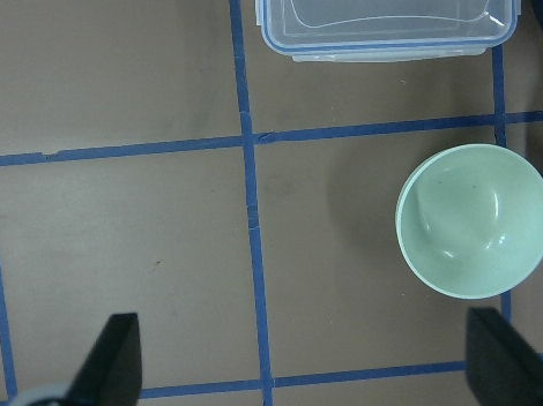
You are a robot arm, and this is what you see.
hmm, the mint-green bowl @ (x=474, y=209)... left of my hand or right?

To line up with the mint-green bowl @ (x=474, y=209), the gripper must shift right.

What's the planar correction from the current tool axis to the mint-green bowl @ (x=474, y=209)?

The sideways and vertical offset from the gripper's axis to the mint-green bowl @ (x=474, y=209) is 0.187 m right and 0.055 m down.

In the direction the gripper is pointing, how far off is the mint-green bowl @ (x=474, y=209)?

The forward distance from the fingertips along the tool axis to the mint-green bowl @ (x=474, y=209) is 0.337 m.

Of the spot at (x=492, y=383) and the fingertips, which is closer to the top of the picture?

The fingertips are closer to the top edge than the spot at (x=492, y=383).

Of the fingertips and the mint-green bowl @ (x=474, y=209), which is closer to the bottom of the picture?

The fingertips are closer to the bottom edge than the mint-green bowl @ (x=474, y=209).

